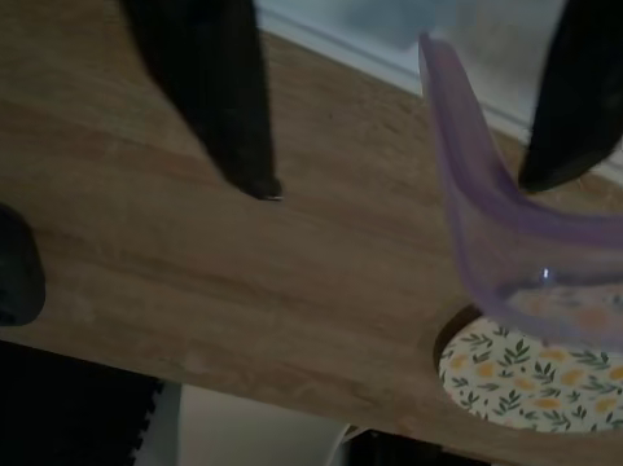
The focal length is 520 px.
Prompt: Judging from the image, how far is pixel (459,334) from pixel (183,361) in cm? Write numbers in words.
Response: twenty-three centimetres

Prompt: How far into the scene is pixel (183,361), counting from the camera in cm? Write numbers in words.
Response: forty-three centimetres

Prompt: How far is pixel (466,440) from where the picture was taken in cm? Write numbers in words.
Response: forty-six centimetres

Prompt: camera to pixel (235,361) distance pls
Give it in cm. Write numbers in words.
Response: forty-one centimetres

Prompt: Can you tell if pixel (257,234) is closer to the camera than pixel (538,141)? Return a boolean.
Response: false

